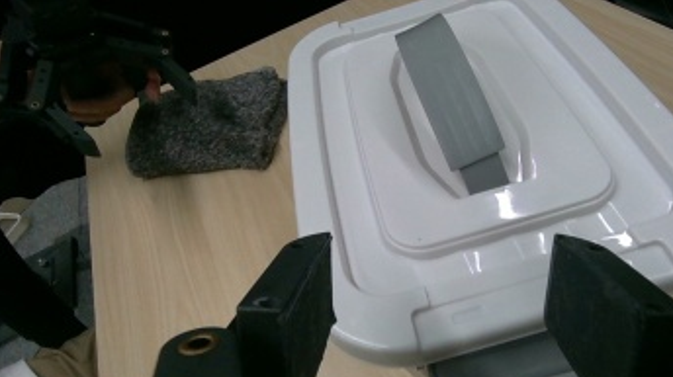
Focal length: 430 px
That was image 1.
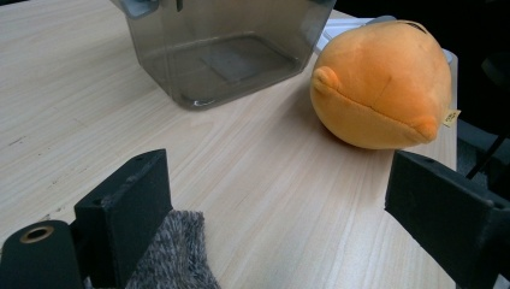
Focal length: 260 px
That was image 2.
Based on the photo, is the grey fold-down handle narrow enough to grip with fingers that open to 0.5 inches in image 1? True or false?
False
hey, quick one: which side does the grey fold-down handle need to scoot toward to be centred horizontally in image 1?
left
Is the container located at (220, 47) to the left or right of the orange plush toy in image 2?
left
